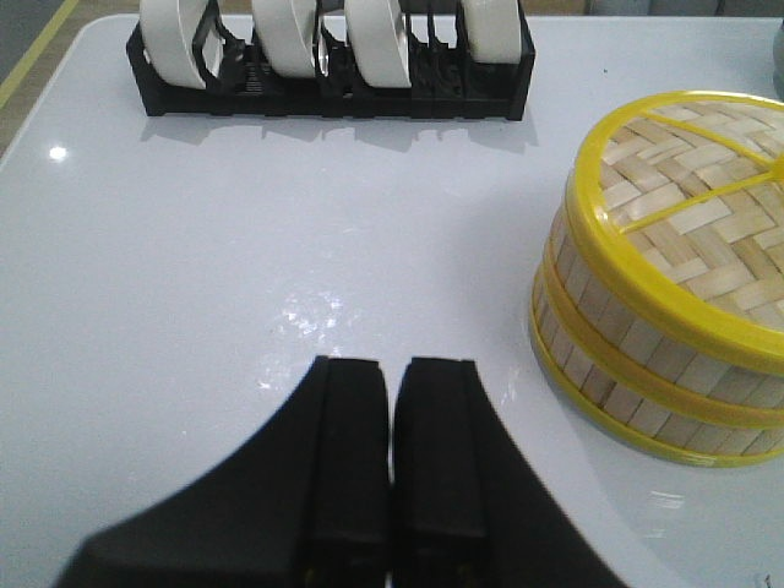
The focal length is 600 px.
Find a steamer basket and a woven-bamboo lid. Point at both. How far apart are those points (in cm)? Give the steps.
Steamer basket: pixel (657, 300), depth ≈ 31.8 cm
Woven-bamboo lid: pixel (676, 190), depth ≈ 34.7 cm
Gap across the image ≈ 6.6 cm
Depth gap = 34.7 − 31.8 = 2.9 cm
Straight-line distance = √(gap across the image² + depth gap²) = √(6.6² + 2.9²) = 7.2 cm
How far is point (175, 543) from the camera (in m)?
0.065
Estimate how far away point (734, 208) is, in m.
0.334
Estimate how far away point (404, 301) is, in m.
0.487
